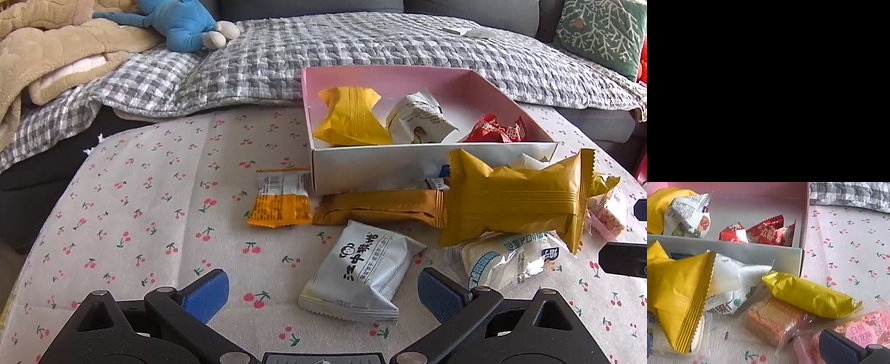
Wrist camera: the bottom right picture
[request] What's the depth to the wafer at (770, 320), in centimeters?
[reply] 21 centimeters.
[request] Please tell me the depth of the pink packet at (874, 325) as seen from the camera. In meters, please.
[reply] 0.19 meters.
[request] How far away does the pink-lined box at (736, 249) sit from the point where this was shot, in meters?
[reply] 0.26 meters.
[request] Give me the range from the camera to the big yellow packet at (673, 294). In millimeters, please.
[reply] 174 millimeters.
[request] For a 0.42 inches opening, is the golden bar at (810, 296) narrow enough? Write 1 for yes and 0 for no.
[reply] 0
